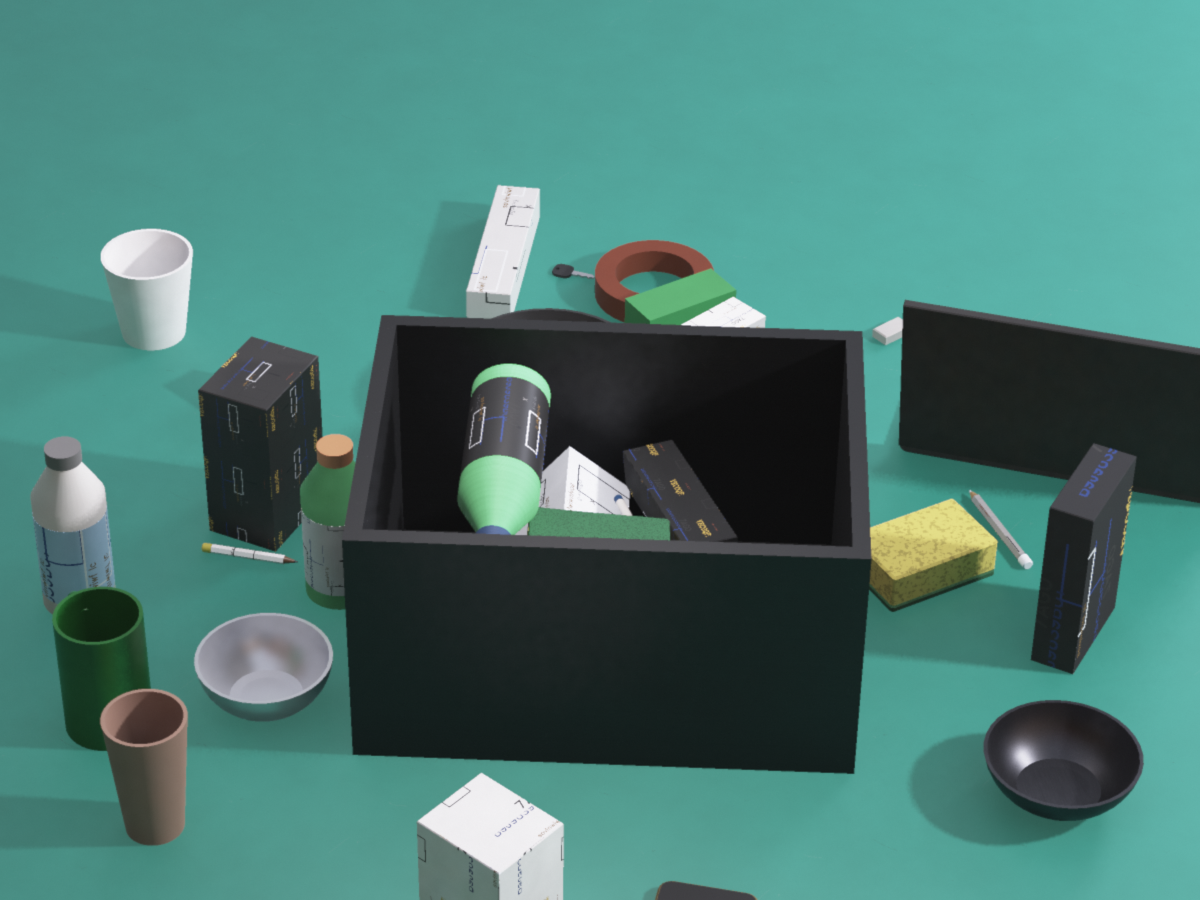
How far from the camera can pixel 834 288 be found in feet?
9.95

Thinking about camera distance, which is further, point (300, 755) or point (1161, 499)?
point (1161, 499)

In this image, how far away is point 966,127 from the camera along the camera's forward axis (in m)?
3.28

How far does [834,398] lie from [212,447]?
0.53 metres

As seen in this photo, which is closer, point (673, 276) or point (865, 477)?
point (865, 477)

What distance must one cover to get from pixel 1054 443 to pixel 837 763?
43.4 centimetres

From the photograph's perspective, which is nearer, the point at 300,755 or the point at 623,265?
the point at 300,755

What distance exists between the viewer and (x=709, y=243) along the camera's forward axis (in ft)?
10.15

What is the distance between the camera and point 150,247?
2.95 meters

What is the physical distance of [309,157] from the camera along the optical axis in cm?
321.5

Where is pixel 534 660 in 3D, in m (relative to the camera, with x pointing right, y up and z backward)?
(-0.051, -0.163, -2.429)

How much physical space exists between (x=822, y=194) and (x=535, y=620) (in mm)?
901

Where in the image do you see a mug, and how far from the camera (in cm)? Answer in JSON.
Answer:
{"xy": [98, 656], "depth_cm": 243.8}

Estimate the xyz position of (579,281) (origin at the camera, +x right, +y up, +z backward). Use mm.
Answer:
(-20, 164, -3039)

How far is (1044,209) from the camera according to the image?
3.15 metres

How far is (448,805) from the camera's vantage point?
2253mm

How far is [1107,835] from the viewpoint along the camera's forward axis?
2.43 meters

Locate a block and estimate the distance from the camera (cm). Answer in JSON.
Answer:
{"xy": [888, 331], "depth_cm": 295.8}

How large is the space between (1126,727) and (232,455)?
782 millimetres
